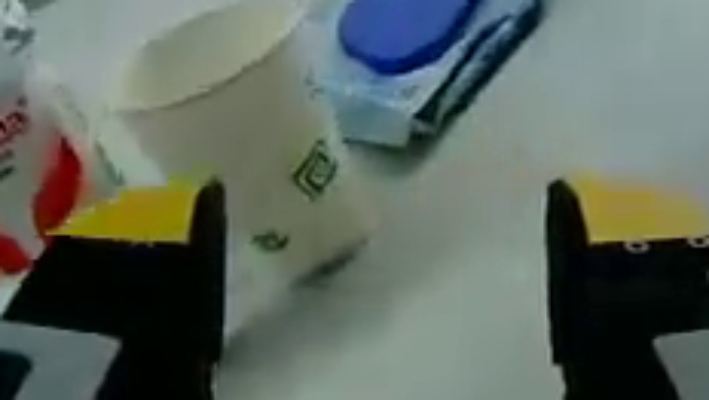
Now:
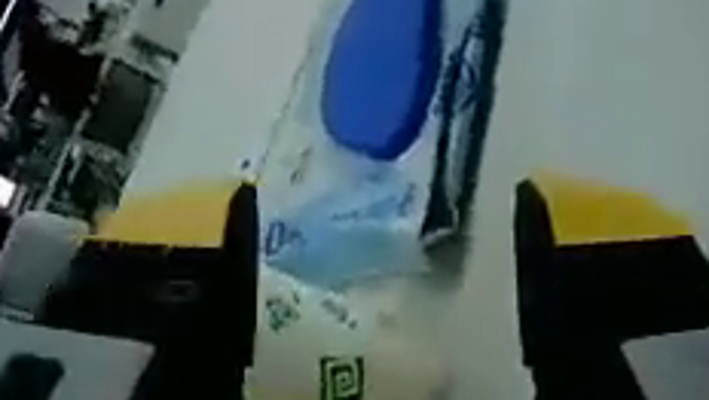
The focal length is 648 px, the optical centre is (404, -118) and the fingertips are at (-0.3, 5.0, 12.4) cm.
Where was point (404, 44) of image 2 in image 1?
[441, 8]
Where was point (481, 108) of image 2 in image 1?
[493, 66]
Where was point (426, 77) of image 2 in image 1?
[452, 33]
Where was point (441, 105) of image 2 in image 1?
[464, 49]
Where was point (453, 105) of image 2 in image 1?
[475, 53]
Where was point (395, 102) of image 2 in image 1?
[414, 39]
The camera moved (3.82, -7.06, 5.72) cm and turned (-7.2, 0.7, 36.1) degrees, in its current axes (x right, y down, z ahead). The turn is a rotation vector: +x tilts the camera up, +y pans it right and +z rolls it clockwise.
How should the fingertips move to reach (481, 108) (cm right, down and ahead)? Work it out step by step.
Match in image 1: (493, 66)
Lens distortion: small
Without the rotation = (493, 66) rotated by (7.2, -0.7, -36.1) degrees = (548, -97)
Parallax in y = -97 - 108 = -205 px
Pixels from centre = -97 - (-118) = 21 px
Depth = (focal length × move down - pixels from centre × move ahead) / parallax = (648 × (-7.06) - 21 × 5.72) / (-205) = (-4574.88 - 120.12) / (-205) = -4695 / (-205) = 22.9 cm
Right of the camera ≈ 2.9 cm
Down from the camera ≈ 8.4 cm
From the fingertips = (right, down, depth) - fingertips = (2.9, 8.4, 22.9) - (-0.3, 5.0, 12.4) = (3.2, 3.4, 10.5) cm
Between the fingers? no
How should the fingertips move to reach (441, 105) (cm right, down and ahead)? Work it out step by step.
Match in image 1: (464, 49)
Lens distortion: small
Without the rotation = (464, 49) rotated by (7.2, -0.7, -36.1) degrees = (516, -94)
Parallax in y = -94 - 105 = -199 px
Pixels from centre = -94 - (-118) = 24 px
Depth = (focal length × move down - pixels from centre × move ahead) / parallax = (648 × (-7.06) - 24 × 5.72) / (-199) = (-4574.88 - 137.28) / (-199) = -4712.16 / (-199) = 23.7 cm
Right of the camera ≈ 1.4 cm
Down from the camera ≈ 8.5 cm
From the fingertips = (right, down, depth) - fingertips = (1.4, 8.5, 23.7) - (-0.3, 5.0, 12.4) = (1.7, 3.5, 11.3) cm
Between the fingers? no
